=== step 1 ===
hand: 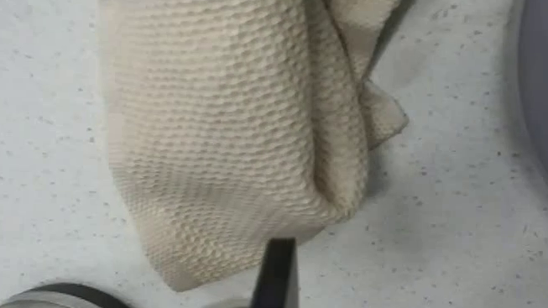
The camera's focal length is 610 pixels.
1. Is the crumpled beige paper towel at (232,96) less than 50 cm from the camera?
Yes.
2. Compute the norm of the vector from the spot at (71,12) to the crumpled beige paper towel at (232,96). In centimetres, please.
Approx. 13.0 cm.
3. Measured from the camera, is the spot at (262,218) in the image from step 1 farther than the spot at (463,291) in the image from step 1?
No.
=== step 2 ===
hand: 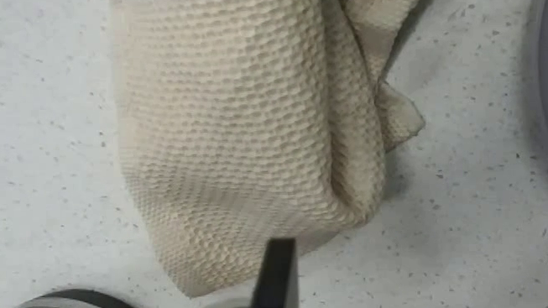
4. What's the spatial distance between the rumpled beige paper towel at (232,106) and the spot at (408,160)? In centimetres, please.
Approx. 11.2 cm.
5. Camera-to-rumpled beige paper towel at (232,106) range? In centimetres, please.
Approx. 26.0 cm.
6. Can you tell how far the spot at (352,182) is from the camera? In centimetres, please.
Approx. 28.9 cm.
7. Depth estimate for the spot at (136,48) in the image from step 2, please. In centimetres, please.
Approx. 30.7 cm.
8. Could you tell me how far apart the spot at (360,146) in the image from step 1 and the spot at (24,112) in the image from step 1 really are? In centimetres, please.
Approx. 20.7 cm.
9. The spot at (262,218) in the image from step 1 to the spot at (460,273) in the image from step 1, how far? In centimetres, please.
Approx. 12.9 cm.
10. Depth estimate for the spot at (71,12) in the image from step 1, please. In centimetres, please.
Approx. 34.3 cm.
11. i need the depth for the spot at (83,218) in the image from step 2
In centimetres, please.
Approx. 40.5 cm.
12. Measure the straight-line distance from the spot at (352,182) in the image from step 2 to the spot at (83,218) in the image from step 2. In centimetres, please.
Approx. 19.7 cm.
